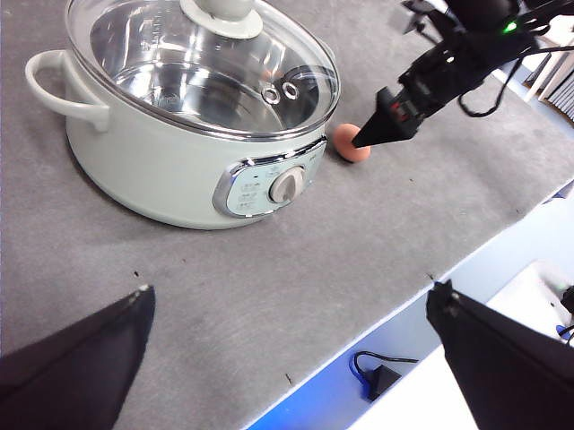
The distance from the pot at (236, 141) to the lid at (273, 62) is 5 inches.
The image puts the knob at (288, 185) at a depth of 14 inches.
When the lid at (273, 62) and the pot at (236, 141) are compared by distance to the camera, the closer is the pot.
